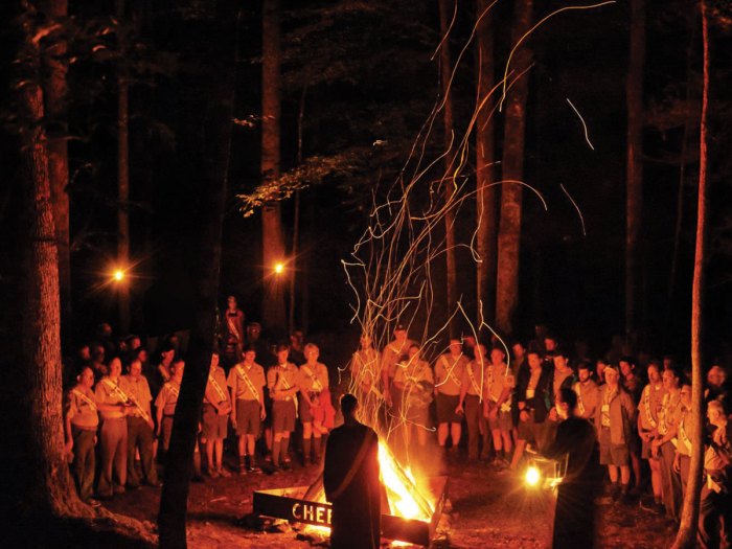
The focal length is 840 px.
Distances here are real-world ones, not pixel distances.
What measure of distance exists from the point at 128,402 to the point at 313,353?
3379mm

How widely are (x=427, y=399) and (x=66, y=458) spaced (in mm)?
6805

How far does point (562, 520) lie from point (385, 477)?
120 inches

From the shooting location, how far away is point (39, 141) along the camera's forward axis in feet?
24.2

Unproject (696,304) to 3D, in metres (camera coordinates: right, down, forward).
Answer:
(4.07, 0.37, 10.32)

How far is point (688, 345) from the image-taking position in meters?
21.1

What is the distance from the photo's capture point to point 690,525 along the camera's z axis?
997cm

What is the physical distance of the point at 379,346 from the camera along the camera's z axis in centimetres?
1620

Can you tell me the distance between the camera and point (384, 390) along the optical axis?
14922mm

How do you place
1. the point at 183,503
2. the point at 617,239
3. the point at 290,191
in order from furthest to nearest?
the point at 617,239 > the point at 290,191 > the point at 183,503

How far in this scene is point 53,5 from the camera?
9703mm

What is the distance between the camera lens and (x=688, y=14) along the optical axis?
18750 millimetres

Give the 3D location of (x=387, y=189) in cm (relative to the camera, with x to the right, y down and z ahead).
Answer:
(56, -220, 2183)

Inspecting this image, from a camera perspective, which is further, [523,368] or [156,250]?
[156,250]

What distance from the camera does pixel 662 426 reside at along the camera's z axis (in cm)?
1175

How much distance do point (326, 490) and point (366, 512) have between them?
0.43m

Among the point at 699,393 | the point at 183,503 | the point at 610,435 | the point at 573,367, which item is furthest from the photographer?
the point at 573,367

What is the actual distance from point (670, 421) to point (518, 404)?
3.30 meters

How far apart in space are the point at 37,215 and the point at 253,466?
21.5 feet

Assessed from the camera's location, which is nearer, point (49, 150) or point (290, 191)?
point (49, 150)

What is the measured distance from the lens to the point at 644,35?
18.9m

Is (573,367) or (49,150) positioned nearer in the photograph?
(49,150)

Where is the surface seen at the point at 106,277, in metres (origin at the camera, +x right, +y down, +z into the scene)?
(-8.49, 0.10, 27.42)
